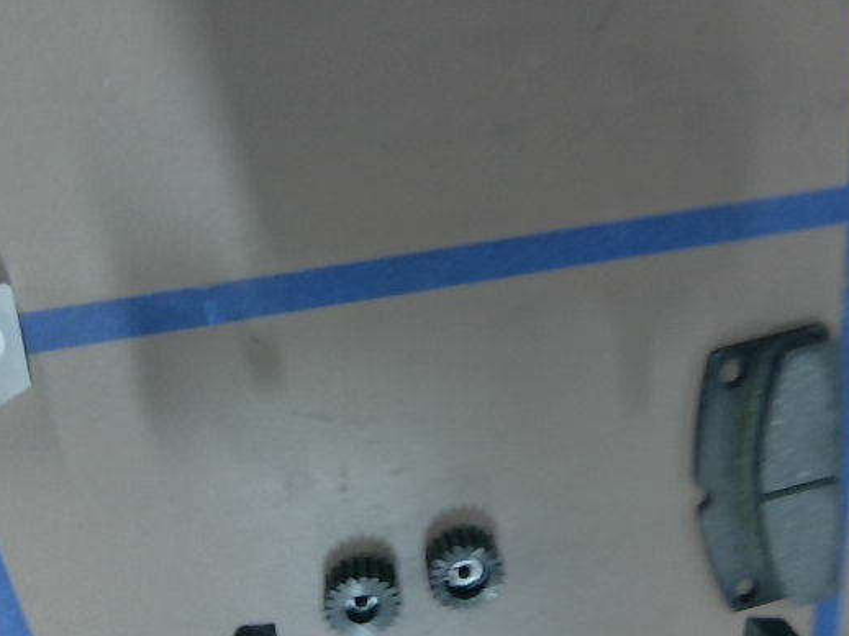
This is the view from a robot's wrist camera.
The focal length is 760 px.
Measured across, the gear at (466,567) comes to 21 millimetres.
